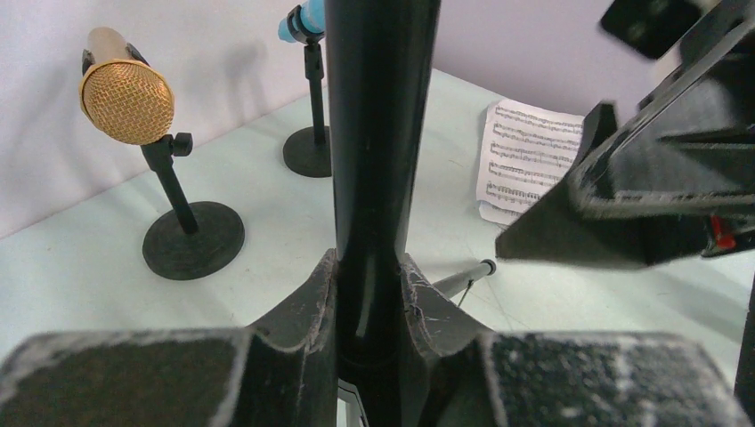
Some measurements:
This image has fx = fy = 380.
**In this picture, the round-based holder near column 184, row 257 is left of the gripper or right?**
I'd say left.

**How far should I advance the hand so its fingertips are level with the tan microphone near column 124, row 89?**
Around 0.110 m forward.

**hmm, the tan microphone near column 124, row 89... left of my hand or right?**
Confirmed: left.

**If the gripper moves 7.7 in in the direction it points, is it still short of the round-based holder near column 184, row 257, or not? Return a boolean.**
False

